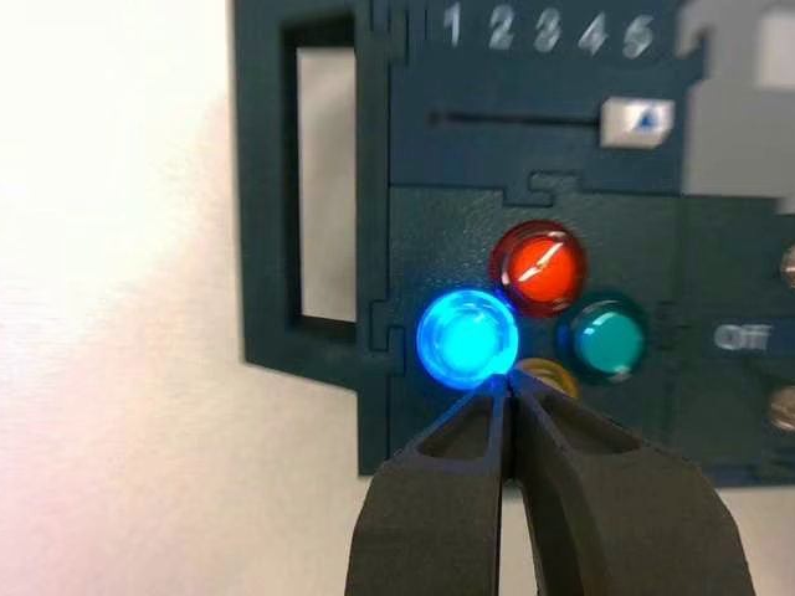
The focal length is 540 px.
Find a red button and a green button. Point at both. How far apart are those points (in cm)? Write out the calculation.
Red button: at (537, 257), depth ≈ 17.1 cm
Green button: at (610, 338), depth ≈ 17.8 cm
Difference in the image plane ≈ 3.6 cm
Depth difference = 17.8 - 17.1 = 0.7 cm
Distance = sqrt(difference in the image plane^2 + depth difference^2) = sqrt(3.6^2 + 0.7^2) = 3.7 cm
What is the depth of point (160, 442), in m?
0.258
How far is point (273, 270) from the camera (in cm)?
17.0
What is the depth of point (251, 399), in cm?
26.0
